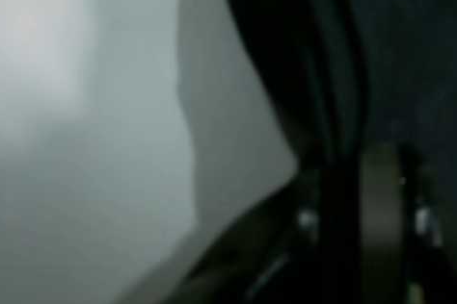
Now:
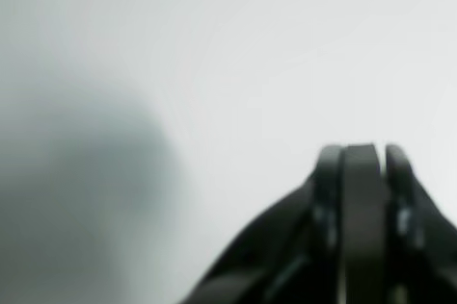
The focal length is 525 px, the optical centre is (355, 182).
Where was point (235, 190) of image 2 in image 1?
out of view
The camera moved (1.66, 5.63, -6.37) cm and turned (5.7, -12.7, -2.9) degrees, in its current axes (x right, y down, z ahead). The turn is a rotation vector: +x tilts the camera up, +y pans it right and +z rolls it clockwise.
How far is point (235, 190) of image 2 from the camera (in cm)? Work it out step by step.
Same point in image 1: out of view, so can't triangulate
Depth by eye ≈ 21.3 cm
